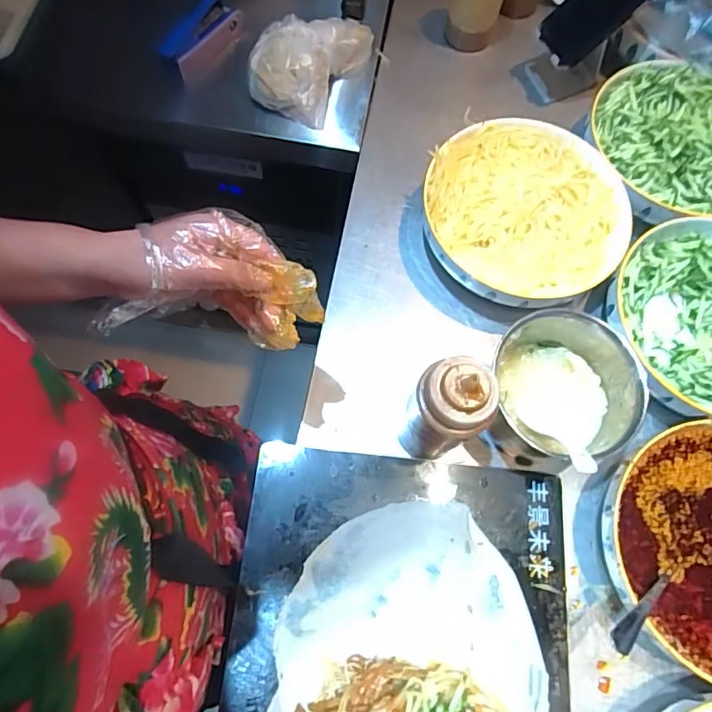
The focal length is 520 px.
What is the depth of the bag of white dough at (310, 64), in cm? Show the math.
Opposite edges: (351, 19), (284, 116)
Real size ≈ 15.0 cm
Apparent size = √((351 - 284)² + (116 - 19)²) = 118 px
Depth = focal length × real size / apparent size = 520 × 15.0 / 118 = 66.1 cm
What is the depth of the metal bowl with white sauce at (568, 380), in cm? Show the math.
Opposite edges: (559, 308), (559, 471)
Real size ≈ 16.0 cm
Apparent size = 471 - 308 = 163 px
Depth = focal length × real size / apparent size = 520 × 16.0 / 163 = 51.0 cm
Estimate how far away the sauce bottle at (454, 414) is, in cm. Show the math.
Opposite edges: (440, 359), (440, 456)
Real size ≈ 8.5 cm
Apparent size = 456 - 359 = 97 px
Depth = focal length × real size / apparent size = 520 × 8.5 / 97 = 45.6 cm
